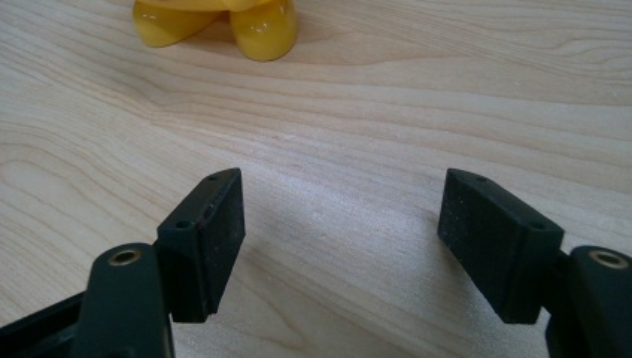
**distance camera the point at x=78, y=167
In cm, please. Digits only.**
13.6

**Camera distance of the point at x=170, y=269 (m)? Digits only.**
0.067

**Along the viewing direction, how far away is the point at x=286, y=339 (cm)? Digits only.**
9.5

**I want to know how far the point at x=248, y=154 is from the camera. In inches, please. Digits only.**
5.1

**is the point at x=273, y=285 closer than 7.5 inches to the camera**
yes

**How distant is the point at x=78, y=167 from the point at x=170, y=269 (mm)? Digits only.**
101

